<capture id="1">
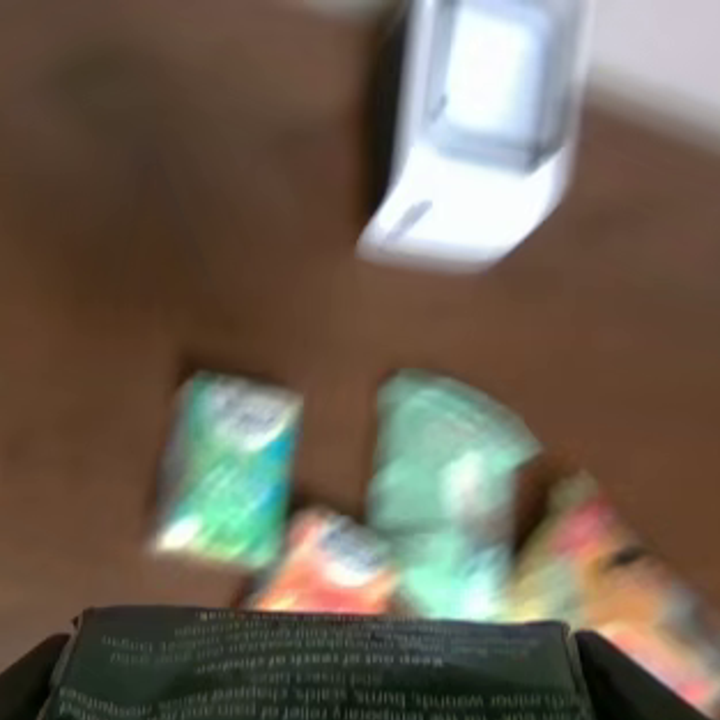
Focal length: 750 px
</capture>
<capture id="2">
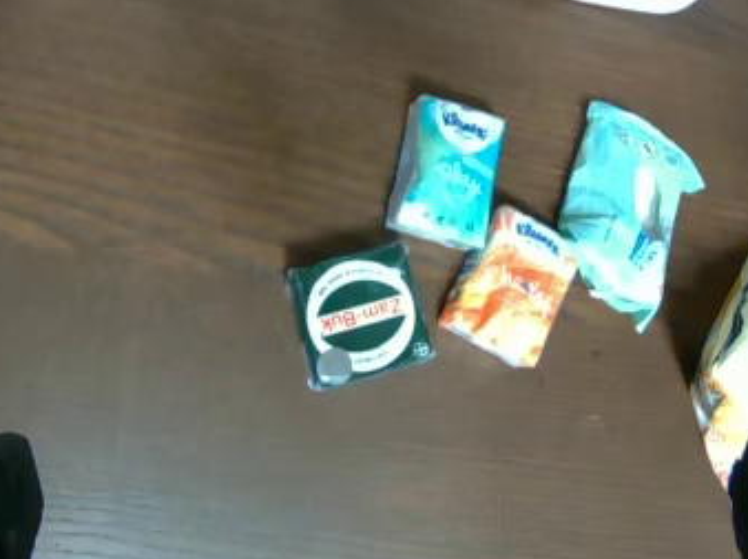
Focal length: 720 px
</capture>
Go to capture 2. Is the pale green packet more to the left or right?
Right.
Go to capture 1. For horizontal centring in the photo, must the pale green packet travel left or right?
Right.
